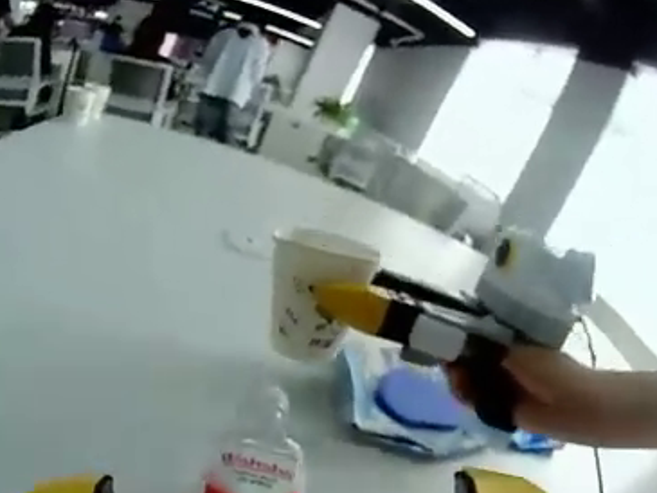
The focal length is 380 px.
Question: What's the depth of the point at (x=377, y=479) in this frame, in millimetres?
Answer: 249

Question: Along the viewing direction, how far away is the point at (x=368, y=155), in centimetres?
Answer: 308.4

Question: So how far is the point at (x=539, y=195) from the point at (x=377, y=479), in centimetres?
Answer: 302.6

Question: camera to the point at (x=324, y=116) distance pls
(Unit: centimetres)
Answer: 357.1

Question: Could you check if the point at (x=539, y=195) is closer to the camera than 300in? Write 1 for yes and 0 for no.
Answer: 1

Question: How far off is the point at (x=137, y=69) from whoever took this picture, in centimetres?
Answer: 201.1

